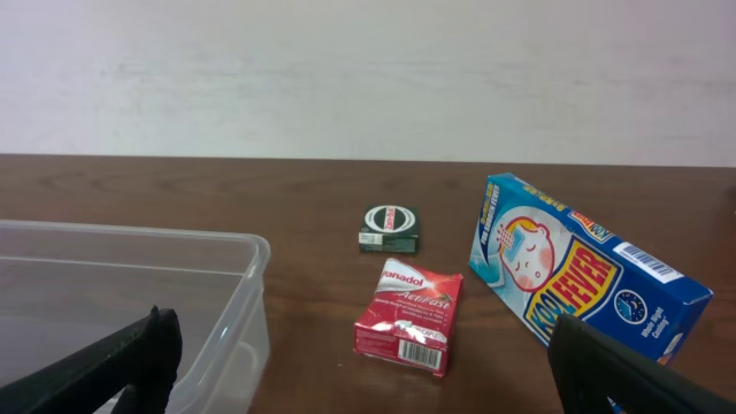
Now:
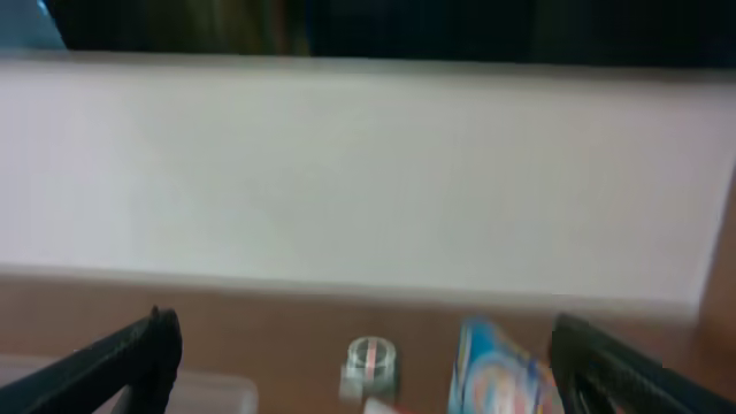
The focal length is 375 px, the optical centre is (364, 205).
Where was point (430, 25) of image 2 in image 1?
out of view
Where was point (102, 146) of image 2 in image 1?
out of view
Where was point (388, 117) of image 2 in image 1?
out of view
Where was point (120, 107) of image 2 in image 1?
out of view
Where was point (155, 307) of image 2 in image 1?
on the gripper
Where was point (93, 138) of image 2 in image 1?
out of view
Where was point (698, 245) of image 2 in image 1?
out of view
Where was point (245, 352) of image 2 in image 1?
[262, 222]
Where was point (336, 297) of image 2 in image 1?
[352, 170]
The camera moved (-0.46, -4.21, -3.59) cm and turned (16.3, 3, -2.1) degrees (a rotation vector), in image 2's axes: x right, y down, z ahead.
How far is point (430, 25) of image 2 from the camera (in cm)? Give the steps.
In image 1: out of view, so can't triangulate
Depth by eye ≈ 56.1 cm
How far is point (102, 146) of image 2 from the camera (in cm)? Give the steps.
In image 1: out of view, so can't triangulate
Depth by eye ≈ 60.8 cm
